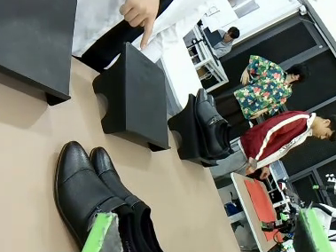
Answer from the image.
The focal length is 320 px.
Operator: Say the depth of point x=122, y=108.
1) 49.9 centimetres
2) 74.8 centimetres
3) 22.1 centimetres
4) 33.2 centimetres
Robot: 2
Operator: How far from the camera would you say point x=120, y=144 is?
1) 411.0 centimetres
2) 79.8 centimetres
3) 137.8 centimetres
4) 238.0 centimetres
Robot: 2
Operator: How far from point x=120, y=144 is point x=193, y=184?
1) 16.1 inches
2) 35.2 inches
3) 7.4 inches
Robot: 1
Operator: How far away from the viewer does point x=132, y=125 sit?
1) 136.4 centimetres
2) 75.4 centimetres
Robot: 2
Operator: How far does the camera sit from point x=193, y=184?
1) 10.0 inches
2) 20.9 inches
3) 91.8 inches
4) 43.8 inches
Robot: 4
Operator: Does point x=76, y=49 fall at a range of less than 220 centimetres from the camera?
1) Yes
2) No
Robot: 1
